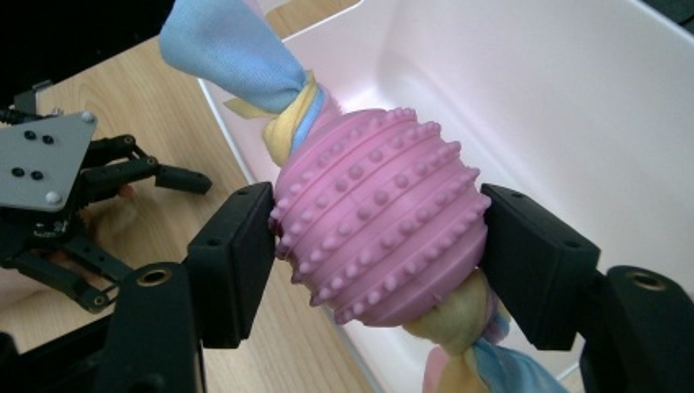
Query: Figure out whether the pink studded rubber ball at [380, 215] or the spot at [660, 195] is nearer the camera.
A) the spot at [660, 195]
B) the pink studded rubber ball at [380, 215]
Result: B) the pink studded rubber ball at [380, 215]
Query: Which object lies further away from the lens, the spot at [691, 220] or the spot at [74, 100]?
A) the spot at [691, 220]
B) the spot at [74, 100]
Result: B) the spot at [74, 100]
Query: At what distance from the camera does the spot at [308, 33] appear?
A) 17.9 in
B) 10.0 in
Result: B) 10.0 in
Query: What's the camera depth reading for the spot at [567, 174]?
A) 5.1 in
B) 15.9 in
C) 28.2 in
D) 9.0 in
Result: D) 9.0 in
Query: From the camera, how far is the spot at [369, 334]?
A) 9.6 in
B) 5.1 in
C) 18.2 in
Result: A) 9.6 in
Query: What is the distance between the camera and the spot at [522, 131]?
A) 9.8 in
B) 3.2 in
C) 1.8 in
D) 5.6 in
Result: A) 9.8 in
